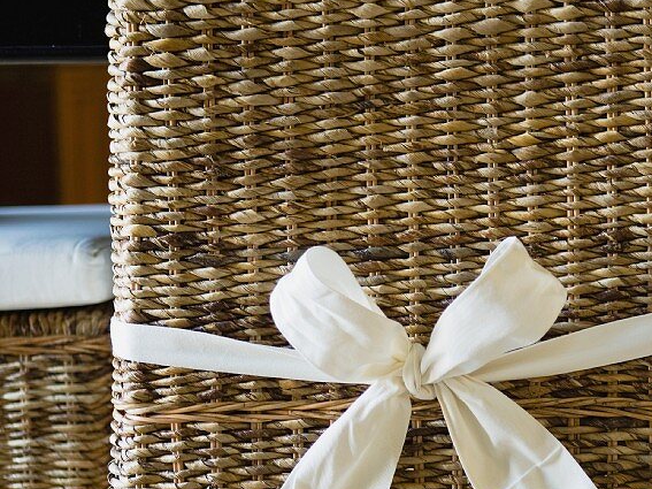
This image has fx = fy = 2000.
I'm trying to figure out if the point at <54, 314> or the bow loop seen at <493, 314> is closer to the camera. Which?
Going with the bow loop seen at <493, 314>.
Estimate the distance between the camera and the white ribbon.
Roughly 1.47 m from the viewpoint.
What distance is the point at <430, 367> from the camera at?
Looks like 1.46 m.
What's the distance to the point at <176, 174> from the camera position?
The camera is 1.46 m from the point at <176, 174>.
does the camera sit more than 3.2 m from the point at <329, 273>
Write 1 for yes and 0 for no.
0
